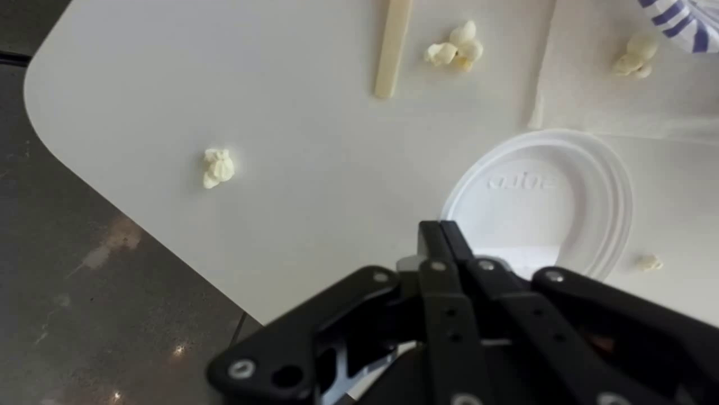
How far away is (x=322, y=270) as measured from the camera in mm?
279

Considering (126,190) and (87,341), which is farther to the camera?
(87,341)

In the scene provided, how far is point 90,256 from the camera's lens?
1.17 meters

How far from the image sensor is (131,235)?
1.15 m

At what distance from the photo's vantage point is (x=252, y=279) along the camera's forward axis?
0.28 m

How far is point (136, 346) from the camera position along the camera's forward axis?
1304mm

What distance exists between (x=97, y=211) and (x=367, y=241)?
43.71 inches

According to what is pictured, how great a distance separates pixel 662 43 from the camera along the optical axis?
21.3cm

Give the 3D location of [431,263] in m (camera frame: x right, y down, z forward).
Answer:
(0.022, 0.018, 0.128)

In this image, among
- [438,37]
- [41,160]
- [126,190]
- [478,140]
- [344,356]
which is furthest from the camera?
[41,160]

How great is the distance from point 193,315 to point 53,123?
3.708 feet

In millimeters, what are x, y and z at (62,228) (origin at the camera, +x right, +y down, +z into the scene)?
(-823, 67, 1131)

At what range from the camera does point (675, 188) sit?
0.808 ft

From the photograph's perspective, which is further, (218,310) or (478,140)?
(218,310)

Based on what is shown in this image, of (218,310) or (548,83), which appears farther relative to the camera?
(218,310)

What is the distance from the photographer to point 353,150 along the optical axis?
24.4cm

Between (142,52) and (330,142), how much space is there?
0.372ft

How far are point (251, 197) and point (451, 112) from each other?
0.13 m

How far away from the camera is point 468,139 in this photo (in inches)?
9.38

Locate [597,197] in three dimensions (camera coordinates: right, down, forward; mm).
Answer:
(140, -4, 245)

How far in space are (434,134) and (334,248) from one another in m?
0.10

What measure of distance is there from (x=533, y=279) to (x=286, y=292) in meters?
0.20

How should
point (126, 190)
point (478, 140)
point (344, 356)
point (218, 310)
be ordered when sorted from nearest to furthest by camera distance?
point (344, 356) < point (478, 140) < point (126, 190) < point (218, 310)
